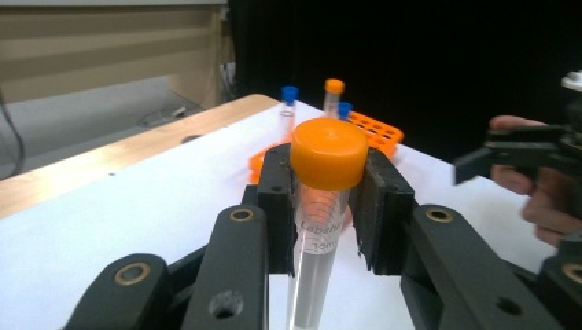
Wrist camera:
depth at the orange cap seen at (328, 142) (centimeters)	9
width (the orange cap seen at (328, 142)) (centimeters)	2
